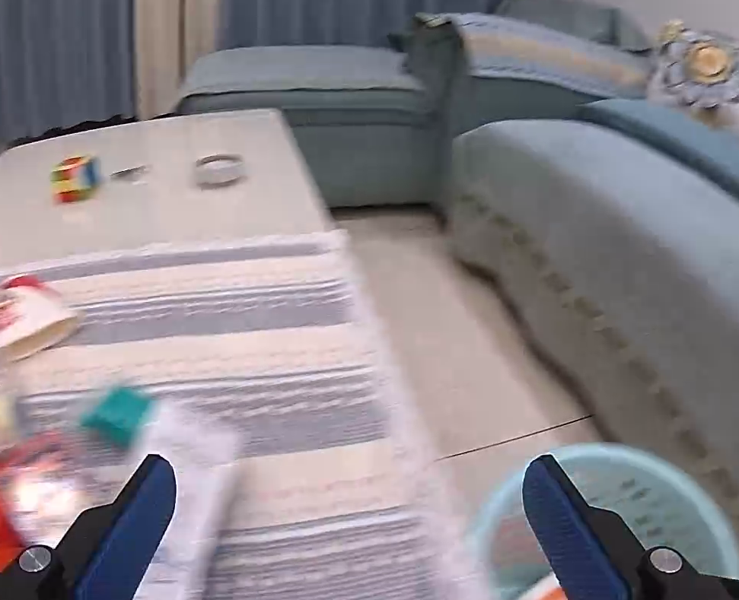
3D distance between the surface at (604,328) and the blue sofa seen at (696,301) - 0.212 m
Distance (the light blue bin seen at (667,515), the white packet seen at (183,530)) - 0.422 m
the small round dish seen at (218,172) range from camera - 0.633 m
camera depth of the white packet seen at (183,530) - 0.201 m
